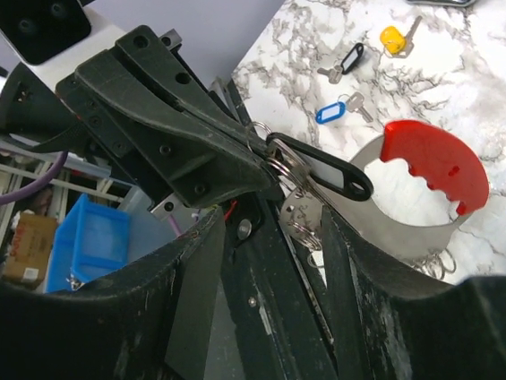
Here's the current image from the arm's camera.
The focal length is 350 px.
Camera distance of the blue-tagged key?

It's about 0.449 m away.

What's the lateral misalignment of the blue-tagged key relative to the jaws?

Close to 0.070 m right.

